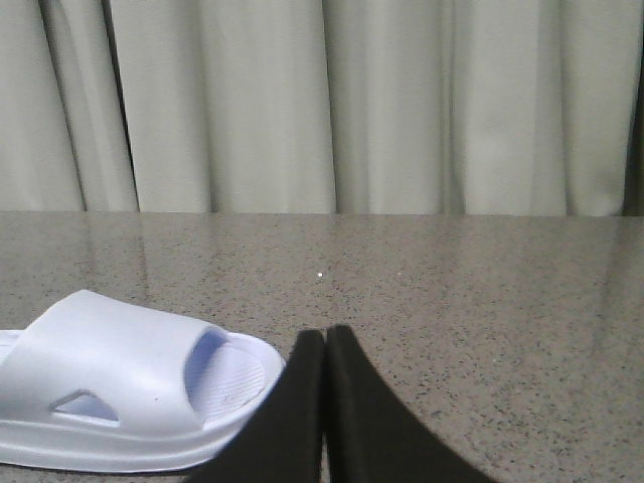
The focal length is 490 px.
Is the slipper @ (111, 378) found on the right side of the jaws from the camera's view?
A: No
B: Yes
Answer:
A: No
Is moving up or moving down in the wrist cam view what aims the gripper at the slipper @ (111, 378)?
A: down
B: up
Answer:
A: down
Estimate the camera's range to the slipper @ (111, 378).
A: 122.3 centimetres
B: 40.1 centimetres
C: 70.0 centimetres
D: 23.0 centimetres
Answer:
D: 23.0 centimetres
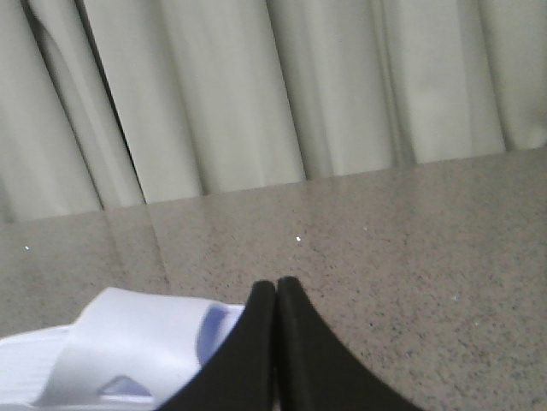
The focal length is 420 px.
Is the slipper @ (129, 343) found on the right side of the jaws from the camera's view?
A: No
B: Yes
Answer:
A: No
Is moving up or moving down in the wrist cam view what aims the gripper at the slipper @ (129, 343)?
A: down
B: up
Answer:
A: down
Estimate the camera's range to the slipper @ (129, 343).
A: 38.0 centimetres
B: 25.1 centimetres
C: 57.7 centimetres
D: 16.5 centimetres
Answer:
B: 25.1 centimetres
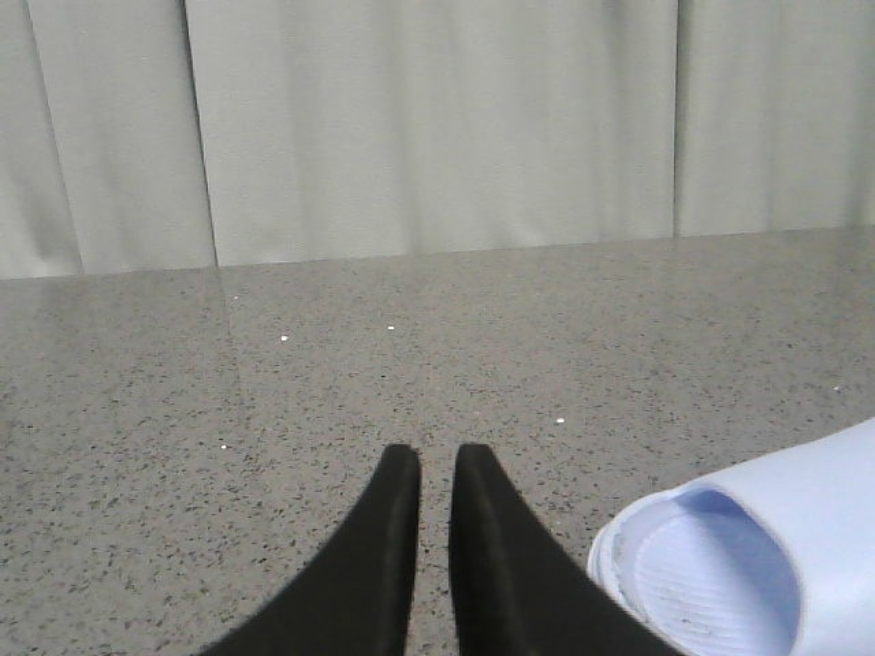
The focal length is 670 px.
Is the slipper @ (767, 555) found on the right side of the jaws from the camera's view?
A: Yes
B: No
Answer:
A: Yes
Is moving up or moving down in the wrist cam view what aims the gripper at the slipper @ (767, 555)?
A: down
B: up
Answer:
A: down
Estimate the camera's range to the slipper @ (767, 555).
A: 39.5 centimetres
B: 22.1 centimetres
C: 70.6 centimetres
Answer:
B: 22.1 centimetres
